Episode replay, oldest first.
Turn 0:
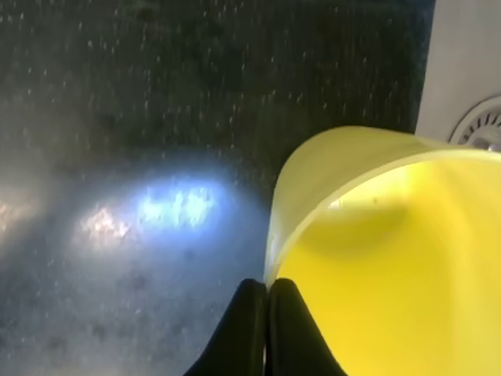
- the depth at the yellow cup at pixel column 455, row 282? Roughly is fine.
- 0.14 meters
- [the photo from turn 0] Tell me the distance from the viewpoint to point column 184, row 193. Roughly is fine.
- 0.17 meters
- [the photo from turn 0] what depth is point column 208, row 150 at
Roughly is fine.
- 0.16 meters
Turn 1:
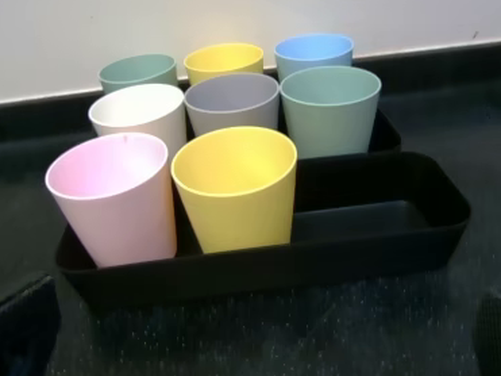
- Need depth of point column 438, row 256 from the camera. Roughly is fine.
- 0.28 meters
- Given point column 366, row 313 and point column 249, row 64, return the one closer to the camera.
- point column 366, row 313
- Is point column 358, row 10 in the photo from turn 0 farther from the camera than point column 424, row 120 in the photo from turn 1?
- no
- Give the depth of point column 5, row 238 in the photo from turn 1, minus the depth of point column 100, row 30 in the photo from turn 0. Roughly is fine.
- 0.22 meters
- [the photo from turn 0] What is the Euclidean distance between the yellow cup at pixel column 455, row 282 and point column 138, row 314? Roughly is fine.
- 0.12 meters
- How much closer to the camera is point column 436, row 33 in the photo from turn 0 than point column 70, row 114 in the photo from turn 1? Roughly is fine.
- 0.32 meters
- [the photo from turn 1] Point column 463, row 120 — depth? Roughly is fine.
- 0.45 meters
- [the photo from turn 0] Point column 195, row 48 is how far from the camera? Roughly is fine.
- 0.15 meters
